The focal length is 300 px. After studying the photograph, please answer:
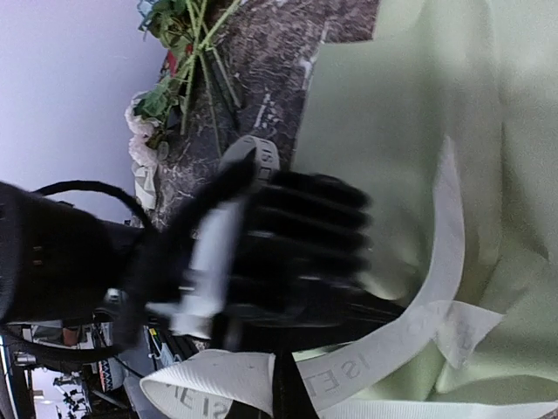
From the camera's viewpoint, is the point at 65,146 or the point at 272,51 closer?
the point at 272,51

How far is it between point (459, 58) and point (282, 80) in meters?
0.171

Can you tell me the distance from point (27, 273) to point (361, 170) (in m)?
0.193

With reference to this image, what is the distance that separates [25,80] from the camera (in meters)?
0.450

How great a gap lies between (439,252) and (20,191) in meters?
0.179

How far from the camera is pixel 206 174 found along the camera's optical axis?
0.375 m

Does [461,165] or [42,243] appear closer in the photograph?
[42,243]

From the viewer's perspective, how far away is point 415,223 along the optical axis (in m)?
0.158

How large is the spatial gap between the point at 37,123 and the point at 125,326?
0.668 meters

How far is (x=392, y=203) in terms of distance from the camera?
0.171 metres

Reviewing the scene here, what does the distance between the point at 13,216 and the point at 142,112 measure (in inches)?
16.08

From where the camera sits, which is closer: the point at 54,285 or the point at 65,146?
the point at 54,285

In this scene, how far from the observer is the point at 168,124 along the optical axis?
1.638ft

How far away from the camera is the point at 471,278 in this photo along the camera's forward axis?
0.388 ft

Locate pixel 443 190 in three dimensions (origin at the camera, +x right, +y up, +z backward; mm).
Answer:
(90, 10, -138)

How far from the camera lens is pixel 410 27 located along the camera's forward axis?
0.543 ft

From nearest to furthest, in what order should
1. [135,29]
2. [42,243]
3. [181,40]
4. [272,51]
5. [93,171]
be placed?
[42,243] → [272,51] → [181,40] → [135,29] → [93,171]

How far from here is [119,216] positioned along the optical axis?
711mm

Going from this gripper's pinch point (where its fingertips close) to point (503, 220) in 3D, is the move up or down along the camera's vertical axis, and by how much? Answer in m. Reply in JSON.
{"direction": "up", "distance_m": 0.047}

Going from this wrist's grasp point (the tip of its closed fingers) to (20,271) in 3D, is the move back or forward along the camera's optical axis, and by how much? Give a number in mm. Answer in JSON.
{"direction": "back", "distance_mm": 21}

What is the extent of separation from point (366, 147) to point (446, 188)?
0.070 metres

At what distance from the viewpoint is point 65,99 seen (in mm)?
526

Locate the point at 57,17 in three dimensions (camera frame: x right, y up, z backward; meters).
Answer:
(-0.462, 0.416, -0.438)

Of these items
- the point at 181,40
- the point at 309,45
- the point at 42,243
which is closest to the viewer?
the point at 42,243

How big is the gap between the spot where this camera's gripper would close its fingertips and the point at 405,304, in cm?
10.2

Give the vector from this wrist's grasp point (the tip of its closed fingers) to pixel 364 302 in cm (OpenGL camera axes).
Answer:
(4.4, 0.8, -3.8)

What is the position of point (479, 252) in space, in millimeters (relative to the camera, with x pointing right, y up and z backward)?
(100, -20, -119)
